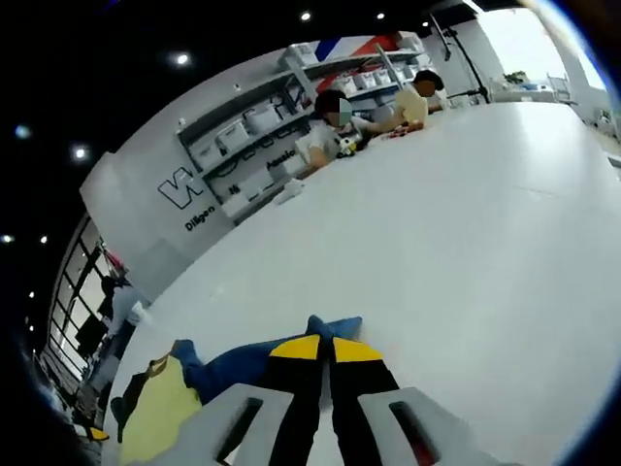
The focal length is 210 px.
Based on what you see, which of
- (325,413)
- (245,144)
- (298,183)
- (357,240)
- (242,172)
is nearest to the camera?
(325,413)

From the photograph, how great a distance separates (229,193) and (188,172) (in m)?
0.629

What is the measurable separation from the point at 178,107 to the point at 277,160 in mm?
1646

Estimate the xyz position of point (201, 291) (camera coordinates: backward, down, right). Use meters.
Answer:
(-0.479, 0.129, -0.332)

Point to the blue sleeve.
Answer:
(243, 357)

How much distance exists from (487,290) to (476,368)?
0.067 meters

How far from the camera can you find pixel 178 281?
33.00 inches

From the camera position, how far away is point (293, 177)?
210.3cm

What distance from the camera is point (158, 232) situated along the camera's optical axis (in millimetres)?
1955

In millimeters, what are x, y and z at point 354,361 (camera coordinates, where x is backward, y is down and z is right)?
(-78, 51, 14)

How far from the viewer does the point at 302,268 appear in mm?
312

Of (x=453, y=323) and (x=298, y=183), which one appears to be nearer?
(x=453, y=323)

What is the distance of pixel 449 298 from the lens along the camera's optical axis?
14.5 centimetres

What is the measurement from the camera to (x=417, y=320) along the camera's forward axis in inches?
5.80

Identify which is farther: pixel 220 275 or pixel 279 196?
pixel 279 196

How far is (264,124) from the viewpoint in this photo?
1.772 metres

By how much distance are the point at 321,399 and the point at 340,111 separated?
1352mm

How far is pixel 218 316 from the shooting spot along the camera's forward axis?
1.050ft
